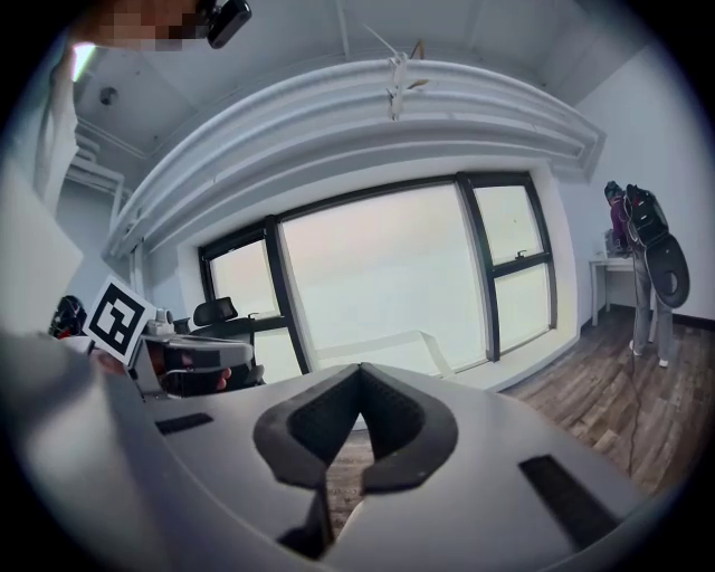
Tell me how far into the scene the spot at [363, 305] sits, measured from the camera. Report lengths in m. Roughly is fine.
Approx. 1.40m.
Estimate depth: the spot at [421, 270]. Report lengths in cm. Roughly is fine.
Approx. 136cm.
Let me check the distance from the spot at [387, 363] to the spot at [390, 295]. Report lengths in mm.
Approx. 616mm.
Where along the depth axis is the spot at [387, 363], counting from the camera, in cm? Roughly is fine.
Approx. 141cm.
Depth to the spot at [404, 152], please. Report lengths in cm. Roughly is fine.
Approx. 99cm.
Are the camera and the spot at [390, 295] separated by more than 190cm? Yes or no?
No.
